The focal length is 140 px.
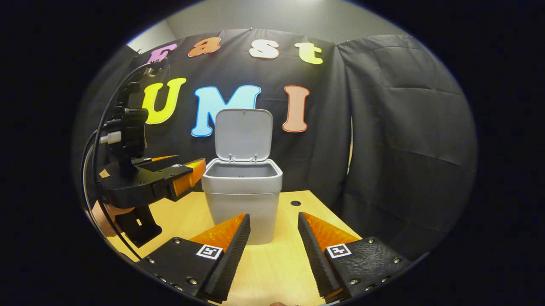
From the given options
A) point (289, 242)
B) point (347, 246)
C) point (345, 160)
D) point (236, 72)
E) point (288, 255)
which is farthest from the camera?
point (345, 160)

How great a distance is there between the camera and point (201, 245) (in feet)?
0.206

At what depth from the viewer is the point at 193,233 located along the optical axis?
0.318 m

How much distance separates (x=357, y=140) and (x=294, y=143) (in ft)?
1.261

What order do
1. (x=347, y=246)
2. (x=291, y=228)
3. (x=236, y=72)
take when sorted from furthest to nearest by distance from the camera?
(x=236, y=72) > (x=291, y=228) > (x=347, y=246)

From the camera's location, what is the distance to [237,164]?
0.462m

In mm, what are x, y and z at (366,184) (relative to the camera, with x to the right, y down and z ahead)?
(528, 173, 627)

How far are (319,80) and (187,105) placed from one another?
812mm

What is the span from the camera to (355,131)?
0.690 m

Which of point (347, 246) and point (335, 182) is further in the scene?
point (335, 182)

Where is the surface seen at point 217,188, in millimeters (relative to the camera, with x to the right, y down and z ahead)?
(-121, 77, 267)

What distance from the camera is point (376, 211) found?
1.767ft

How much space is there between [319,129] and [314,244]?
81.4 cm

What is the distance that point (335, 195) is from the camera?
874 mm

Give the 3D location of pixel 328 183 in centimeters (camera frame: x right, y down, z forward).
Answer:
(37.6, 20.6, 86.2)

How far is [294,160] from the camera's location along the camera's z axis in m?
0.809

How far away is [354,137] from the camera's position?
0.707m

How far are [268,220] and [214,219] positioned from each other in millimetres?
140

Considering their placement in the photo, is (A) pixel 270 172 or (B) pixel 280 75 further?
(B) pixel 280 75

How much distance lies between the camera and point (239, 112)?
16.12 inches

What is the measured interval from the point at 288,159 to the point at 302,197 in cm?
26.2

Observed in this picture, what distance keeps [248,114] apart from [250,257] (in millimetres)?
487

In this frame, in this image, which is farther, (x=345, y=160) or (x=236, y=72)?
(x=345, y=160)
